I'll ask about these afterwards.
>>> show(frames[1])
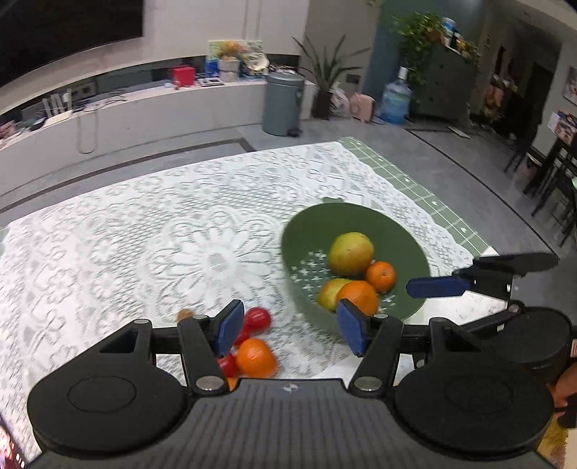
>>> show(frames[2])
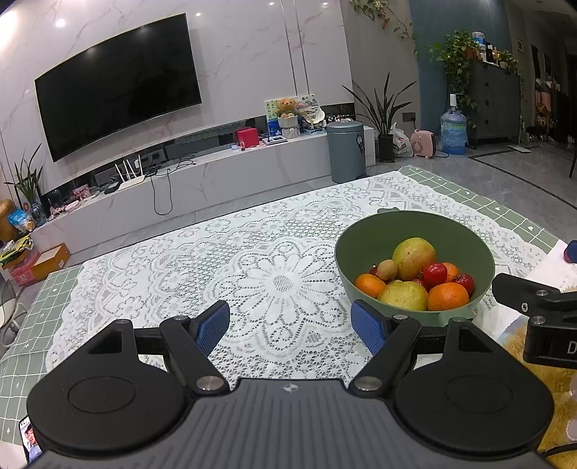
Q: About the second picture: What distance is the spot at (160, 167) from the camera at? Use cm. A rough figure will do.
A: 174
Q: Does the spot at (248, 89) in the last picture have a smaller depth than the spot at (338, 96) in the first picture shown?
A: Yes
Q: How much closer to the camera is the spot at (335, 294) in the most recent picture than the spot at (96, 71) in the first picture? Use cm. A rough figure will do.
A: 76
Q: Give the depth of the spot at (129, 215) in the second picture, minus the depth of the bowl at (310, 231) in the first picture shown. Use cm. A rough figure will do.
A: 121
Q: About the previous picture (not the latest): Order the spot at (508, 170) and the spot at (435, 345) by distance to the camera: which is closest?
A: spot at (435, 345)
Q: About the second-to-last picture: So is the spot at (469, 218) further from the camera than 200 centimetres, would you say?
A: No
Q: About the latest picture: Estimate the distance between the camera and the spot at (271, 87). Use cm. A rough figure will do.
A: 175
